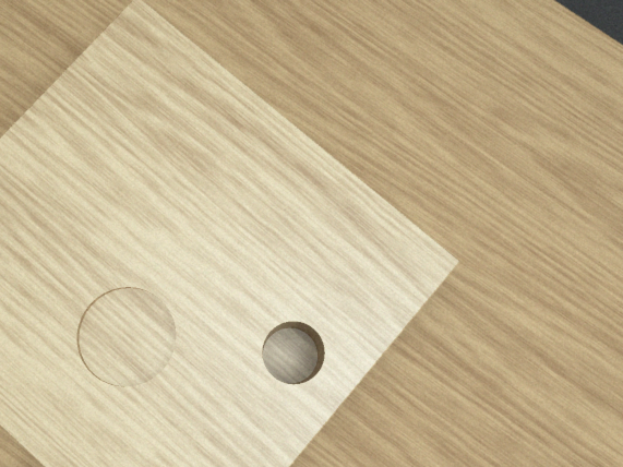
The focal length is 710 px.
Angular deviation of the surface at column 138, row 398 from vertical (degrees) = 90
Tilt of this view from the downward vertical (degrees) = 12
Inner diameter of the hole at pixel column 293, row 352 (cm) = 3
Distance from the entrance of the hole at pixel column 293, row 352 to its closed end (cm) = 4
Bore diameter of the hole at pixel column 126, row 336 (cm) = 4
